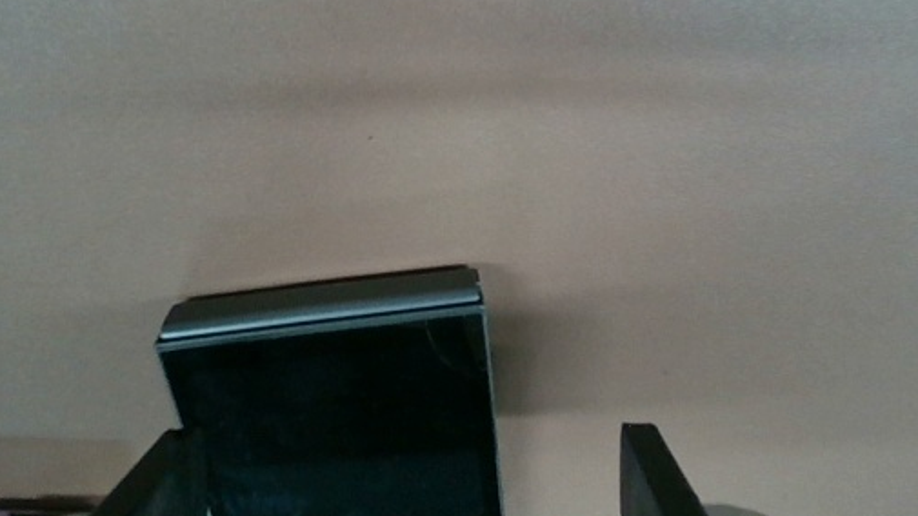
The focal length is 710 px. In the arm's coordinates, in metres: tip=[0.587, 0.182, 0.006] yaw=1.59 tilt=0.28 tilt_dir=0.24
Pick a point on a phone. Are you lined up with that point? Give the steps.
Phone: pixel (339, 402)
Spot straight below the gripper: (415, 433)
Gap right in the image ≈ -0.017 m
Gap up in the image ≈ 0.010 m
Image right, in the arm's axes = (cos(yaw), sin(yaw)) = (cos(1.59), sin(1.59)) = (-0.019, 1.000)
Image up, in the arm's axes = (-sin(yaw), cos(yaw)) = (-1.000, -0.019)
Move = gap right * image right + gap up * image up = -0.017 * (-0.019, 1.000) + 0.010 * (-1.000, -0.019) = (-0.010, -0.017) m
Goal = tip + move = (0.587, 0.182) + (-0.010, -0.017) = (0.577, 0.165) m
Length of the move = sqrt((-0.010)^2 + (-0.017)^2) = 0.01972 m
Lined up (within 0.02 m)? 0.01972 < 0.02, so yes
